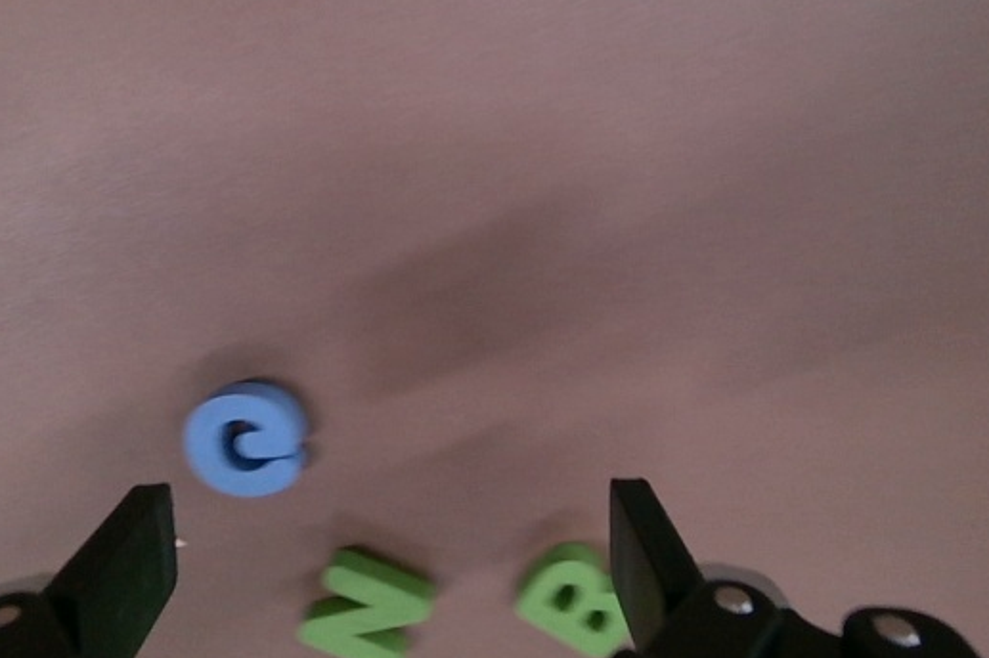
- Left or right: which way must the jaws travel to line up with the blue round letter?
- left
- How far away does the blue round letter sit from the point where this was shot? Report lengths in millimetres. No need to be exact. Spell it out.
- two hundred millimetres
